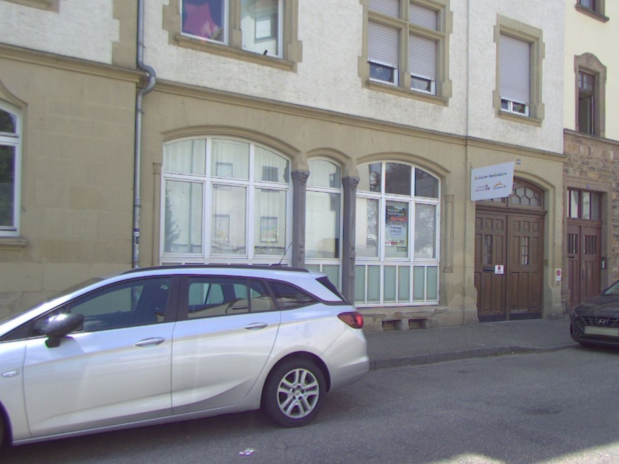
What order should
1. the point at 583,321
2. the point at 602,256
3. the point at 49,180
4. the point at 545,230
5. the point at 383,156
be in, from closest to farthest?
the point at 49,180 < the point at 583,321 < the point at 383,156 < the point at 545,230 < the point at 602,256

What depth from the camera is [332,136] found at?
970 centimetres

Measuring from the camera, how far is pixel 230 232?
30.4 feet

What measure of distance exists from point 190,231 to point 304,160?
98.9 inches

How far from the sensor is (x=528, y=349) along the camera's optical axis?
8556 millimetres

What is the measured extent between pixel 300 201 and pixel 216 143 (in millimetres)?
1863

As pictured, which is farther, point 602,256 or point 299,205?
point 602,256

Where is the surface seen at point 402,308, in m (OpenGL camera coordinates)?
(1.98, -1.55, -10.39)

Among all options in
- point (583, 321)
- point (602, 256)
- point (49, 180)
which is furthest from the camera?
point (602, 256)

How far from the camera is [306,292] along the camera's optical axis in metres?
4.89

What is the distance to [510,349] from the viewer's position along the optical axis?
28.4 ft

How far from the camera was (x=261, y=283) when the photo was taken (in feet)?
15.3

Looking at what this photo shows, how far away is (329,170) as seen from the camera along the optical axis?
10.3 metres

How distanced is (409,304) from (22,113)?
305 inches

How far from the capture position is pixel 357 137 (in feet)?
33.0

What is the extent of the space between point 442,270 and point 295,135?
14.9 feet

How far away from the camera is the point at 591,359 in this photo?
7.64 metres

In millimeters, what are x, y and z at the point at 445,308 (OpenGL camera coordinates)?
(3057, -1647, -10987)

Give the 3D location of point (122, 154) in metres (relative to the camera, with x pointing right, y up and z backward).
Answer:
(-2.85, 1.13, -7.60)

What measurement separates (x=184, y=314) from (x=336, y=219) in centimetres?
608

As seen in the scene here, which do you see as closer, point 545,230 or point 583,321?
point 583,321

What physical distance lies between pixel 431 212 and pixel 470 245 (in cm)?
116

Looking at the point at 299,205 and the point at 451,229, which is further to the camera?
the point at 451,229
